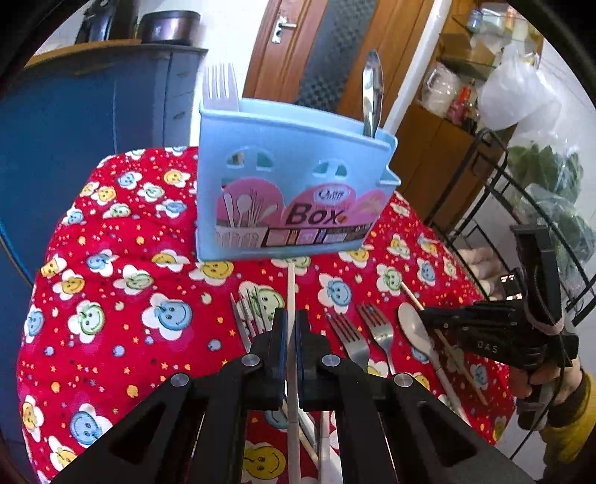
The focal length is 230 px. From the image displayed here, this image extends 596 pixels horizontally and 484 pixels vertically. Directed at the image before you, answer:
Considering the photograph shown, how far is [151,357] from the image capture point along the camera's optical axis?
128 millimetres

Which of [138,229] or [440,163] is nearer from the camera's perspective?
[138,229]

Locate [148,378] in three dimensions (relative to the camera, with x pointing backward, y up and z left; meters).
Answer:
(-0.118, -0.085, 0.100)

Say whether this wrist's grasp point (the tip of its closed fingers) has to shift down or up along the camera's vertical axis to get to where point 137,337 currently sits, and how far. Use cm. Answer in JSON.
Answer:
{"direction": "down", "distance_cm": 2.5}

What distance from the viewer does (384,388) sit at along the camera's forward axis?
0.065 m

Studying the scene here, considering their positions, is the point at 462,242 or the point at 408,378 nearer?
the point at 408,378

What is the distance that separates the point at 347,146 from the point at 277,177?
5.6cm

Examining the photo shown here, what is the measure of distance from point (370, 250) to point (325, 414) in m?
0.189

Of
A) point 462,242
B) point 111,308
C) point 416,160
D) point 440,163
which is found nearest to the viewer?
point 111,308

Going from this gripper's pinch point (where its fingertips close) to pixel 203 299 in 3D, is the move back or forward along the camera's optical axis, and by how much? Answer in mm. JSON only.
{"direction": "forward", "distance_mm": 36}

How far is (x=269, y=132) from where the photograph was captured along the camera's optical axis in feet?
0.420

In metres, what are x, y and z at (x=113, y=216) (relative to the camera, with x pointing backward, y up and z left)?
(-0.208, 0.046, 0.213)

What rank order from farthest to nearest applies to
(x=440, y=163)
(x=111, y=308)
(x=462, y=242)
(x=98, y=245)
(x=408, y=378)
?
(x=440, y=163) > (x=462, y=242) > (x=98, y=245) > (x=111, y=308) > (x=408, y=378)

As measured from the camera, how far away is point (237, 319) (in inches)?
6.44

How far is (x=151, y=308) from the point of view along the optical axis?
147mm

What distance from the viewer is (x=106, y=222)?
0.633 feet

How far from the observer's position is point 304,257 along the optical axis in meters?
0.230

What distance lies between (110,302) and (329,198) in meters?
0.198

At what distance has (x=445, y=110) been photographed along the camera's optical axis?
2.599 feet

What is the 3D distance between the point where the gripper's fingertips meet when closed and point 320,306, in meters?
0.073

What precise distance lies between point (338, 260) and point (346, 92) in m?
1.297

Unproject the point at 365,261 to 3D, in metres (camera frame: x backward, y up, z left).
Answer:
(-0.245, -0.006, -0.080)

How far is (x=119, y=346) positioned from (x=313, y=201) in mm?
185

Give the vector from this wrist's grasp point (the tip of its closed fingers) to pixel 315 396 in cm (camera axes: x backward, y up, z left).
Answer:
(6.5, -1.2, -0.8)

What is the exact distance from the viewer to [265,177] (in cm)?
15.1

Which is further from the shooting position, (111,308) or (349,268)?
(349,268)

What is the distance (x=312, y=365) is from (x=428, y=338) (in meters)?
0.183
